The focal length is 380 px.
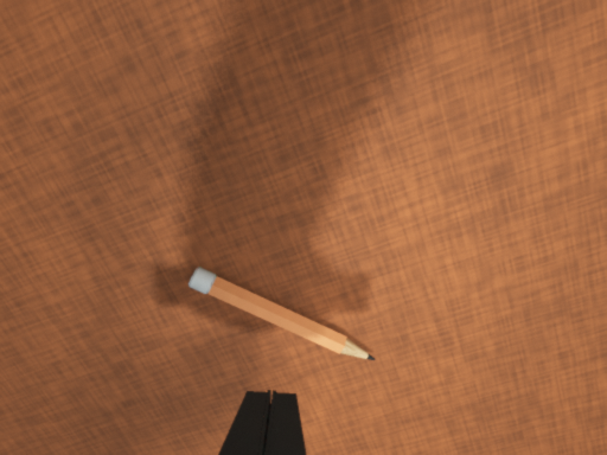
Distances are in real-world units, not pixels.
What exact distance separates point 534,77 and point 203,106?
0.138 meters

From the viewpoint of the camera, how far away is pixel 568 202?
173 millimetres

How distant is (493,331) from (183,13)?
207 mm

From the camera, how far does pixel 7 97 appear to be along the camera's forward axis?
16.0cm

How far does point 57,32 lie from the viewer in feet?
0.498

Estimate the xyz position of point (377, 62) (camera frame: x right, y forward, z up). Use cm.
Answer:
(3.0, 15.4, 6.7)

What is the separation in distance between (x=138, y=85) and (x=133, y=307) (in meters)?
0.108

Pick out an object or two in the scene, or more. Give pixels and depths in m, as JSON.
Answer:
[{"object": "pencil", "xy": [274, 313], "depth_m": 0.183}]

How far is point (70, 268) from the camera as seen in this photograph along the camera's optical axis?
187mm

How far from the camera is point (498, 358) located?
203 millimetres

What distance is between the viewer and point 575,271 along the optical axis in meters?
0.185

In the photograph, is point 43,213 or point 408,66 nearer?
point 408,66

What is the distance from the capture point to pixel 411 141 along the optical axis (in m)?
0.165

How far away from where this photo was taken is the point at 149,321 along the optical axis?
0.645ft

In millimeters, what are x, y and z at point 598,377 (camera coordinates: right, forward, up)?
(160, 206, -82)

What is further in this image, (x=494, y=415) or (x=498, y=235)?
(x=494, y=415)

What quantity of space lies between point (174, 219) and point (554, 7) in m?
0.180

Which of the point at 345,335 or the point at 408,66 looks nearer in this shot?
the point at 408,66
